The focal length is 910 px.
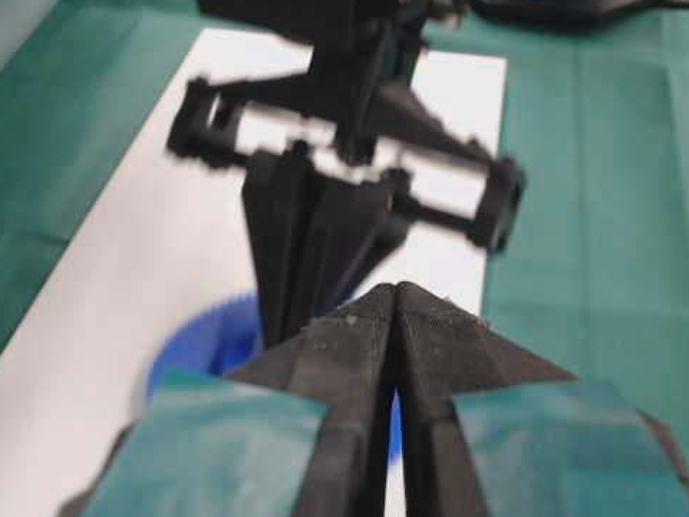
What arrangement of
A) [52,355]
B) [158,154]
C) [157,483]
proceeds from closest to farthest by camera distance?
[157,483] → [52,355] → [158,154]

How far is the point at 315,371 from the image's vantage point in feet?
0.338

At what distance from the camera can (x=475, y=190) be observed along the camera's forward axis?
0.494m

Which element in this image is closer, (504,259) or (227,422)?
(227,422)

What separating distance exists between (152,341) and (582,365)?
19.0 cm

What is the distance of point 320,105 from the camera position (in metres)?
0.305

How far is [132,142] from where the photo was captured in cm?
52.8

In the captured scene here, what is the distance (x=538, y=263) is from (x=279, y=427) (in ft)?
1.255

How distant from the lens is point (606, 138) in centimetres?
53.0

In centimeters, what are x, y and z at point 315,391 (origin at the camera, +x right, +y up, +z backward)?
(-0.3, -1.4, -9.7)

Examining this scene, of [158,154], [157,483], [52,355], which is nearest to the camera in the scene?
[157,483]

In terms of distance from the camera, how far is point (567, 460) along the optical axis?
0.077 meters

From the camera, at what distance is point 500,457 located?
0.256 feet

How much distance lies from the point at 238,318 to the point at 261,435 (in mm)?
330

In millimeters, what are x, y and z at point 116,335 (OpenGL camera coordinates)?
(-102, -34, -411)

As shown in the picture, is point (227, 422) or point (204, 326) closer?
point (227, 422)

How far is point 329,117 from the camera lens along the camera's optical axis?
0.303 meters

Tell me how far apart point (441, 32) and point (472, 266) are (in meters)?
0.228

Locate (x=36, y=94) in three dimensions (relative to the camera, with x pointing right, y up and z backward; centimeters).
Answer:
(-19.0, 10.1, -56.9)

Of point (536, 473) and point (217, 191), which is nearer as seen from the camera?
point (536, 473)

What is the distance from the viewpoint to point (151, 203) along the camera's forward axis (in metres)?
0.485

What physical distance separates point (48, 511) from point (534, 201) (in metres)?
0.286

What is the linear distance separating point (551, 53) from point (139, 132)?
0.883ft
